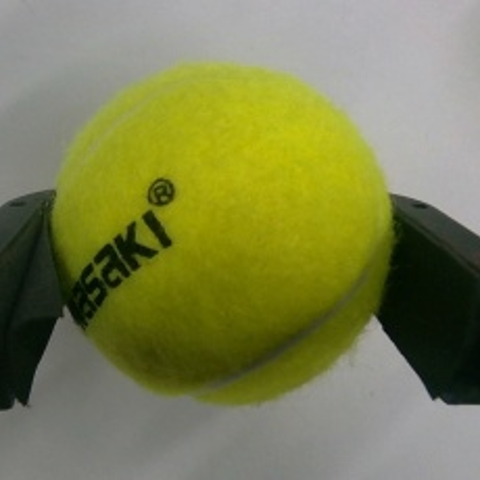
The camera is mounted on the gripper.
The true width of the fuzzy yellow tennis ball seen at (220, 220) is 6.8 cm.
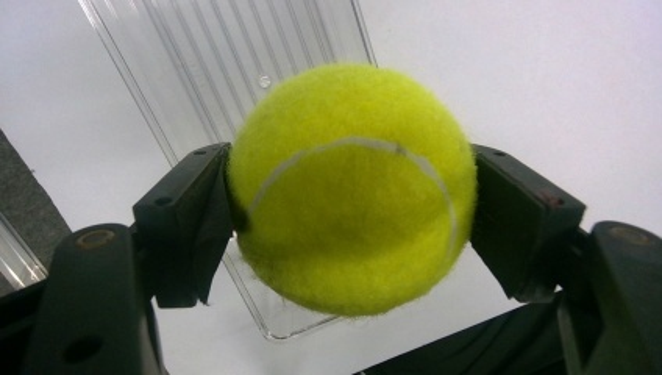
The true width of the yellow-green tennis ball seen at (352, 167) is 6.7 cm.
